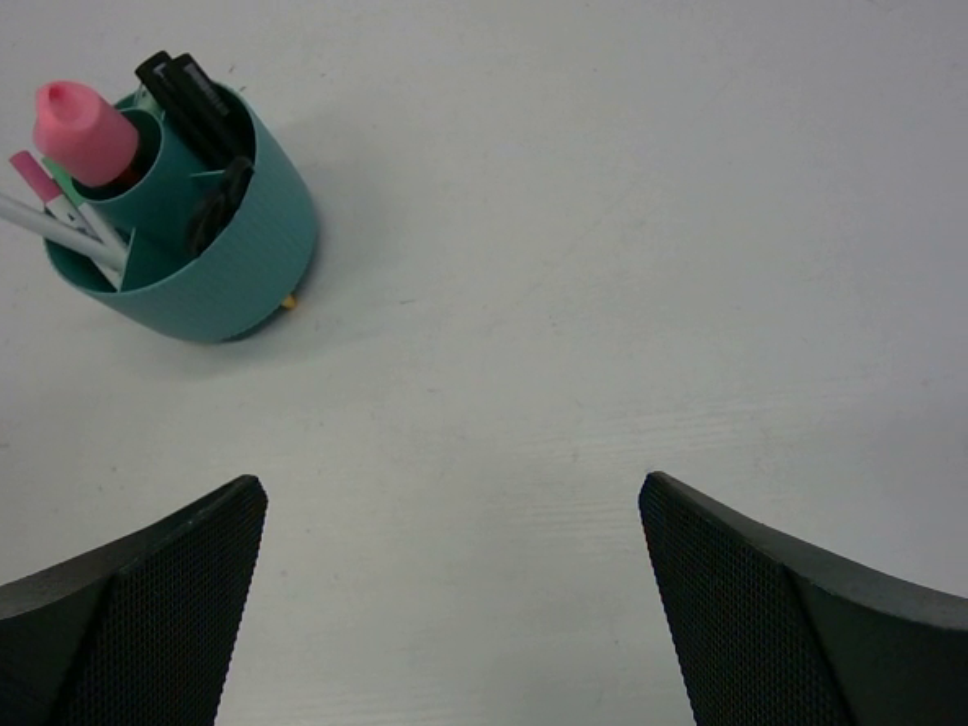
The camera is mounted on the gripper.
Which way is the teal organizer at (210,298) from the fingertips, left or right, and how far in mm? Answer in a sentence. My estimate is 143 mm to the left.
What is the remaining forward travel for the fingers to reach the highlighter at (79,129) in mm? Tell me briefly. Roughly 221 mm ahead of the tips.
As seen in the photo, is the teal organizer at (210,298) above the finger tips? Yes.
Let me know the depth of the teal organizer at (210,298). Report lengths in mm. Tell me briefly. Looks like 373 mm.
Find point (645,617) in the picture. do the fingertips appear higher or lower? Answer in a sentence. In the picture, the fingertips appear higher than point (645,617).
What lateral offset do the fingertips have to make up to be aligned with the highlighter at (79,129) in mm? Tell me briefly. Probably 185 mm to the left.
